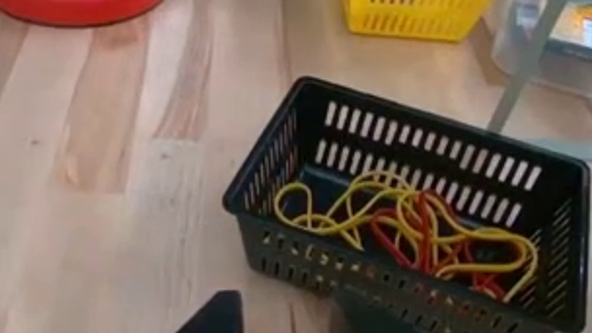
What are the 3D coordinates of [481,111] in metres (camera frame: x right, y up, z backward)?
(0.124, 0.036, -0.445)

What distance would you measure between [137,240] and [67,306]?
0.05 meters

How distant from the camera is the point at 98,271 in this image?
301 mm

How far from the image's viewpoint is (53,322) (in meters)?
0.28

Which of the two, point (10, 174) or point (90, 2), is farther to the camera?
point (90, 2)

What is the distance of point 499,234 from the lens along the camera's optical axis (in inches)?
12.85

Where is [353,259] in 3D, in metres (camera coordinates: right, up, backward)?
(0.024, -0.041, -0.275)

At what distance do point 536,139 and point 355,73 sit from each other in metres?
0.13

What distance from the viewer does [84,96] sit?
0.40 meters

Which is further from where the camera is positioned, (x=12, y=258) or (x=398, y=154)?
(x=398, y=154)

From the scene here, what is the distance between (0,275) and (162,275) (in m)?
0.08

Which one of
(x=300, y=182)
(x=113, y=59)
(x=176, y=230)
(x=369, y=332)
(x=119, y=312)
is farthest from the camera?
(x=113, y=59)

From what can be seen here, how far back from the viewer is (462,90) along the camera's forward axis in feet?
1.51

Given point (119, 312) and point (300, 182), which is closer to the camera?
point (119, 312)

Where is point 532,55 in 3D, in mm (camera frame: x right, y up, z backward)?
(128, 60, -364)

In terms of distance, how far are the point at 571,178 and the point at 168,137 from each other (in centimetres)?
22.1

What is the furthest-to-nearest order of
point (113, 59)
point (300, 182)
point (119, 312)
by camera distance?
1. point (113, 59)
2. point (300, 182)
3. point (119, 312)

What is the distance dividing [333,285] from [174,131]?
5.87 inches

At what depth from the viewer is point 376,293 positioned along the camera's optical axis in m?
0.29

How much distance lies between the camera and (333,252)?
10.86 inches

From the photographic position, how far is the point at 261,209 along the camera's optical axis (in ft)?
1.04

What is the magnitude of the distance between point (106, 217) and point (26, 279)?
54 mm

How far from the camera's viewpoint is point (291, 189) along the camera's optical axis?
34.2 centimetres
